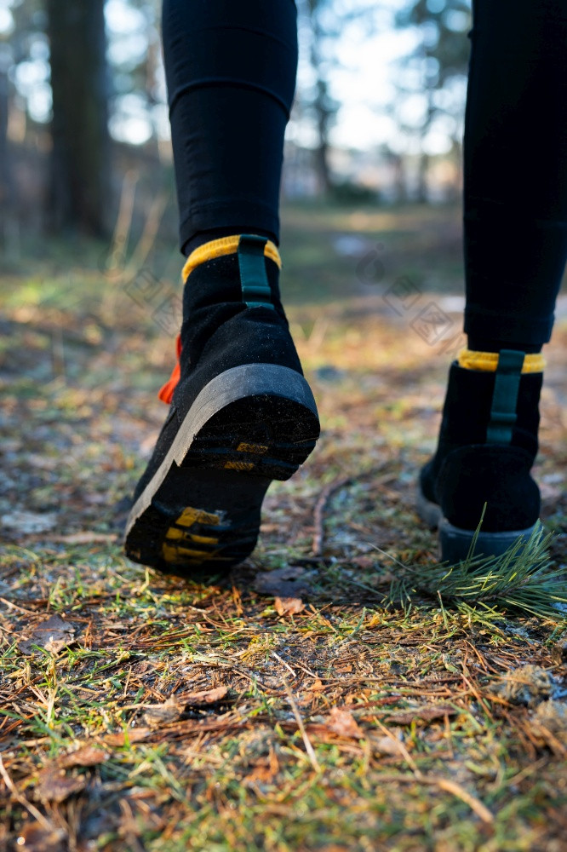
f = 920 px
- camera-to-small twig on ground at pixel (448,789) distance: 56.1 centimeters.
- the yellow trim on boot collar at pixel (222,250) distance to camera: 74.4 centimeters.
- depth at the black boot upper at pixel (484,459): 78.4 centimeters.
